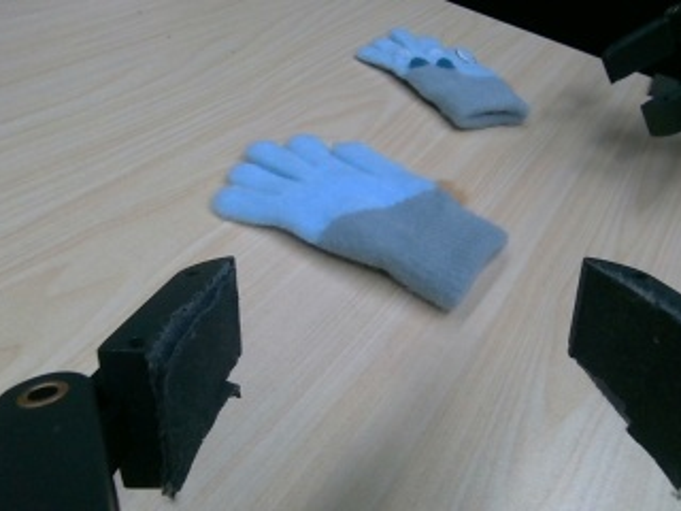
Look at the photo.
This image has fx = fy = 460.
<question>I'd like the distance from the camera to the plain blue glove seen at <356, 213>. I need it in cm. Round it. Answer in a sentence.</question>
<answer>Looking through the camera, the plain blue glove seen at <356, 213> is about 21 cm away.</answer>
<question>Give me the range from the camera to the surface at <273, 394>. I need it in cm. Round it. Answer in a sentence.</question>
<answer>The estimated depth of the surface at <273, 394> from the camera is 16 cm.</answer>
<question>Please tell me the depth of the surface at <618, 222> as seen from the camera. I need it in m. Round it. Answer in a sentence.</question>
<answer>From the viewpoint of this photo, the surface at <618, 222> is 0.24 m away.</answer>
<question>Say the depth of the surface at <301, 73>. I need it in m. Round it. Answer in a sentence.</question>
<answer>From where the picture was taken, the surface at <301, 73> is about 0.32 m away.</answer>
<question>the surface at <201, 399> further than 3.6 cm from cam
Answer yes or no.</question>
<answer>Yes</answer>
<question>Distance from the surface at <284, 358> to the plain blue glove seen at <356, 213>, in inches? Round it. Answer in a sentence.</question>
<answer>The segment joining the plain blue glove seen at <356, 213> and the surface at <284, 358> has a length of 3 in.</answer>
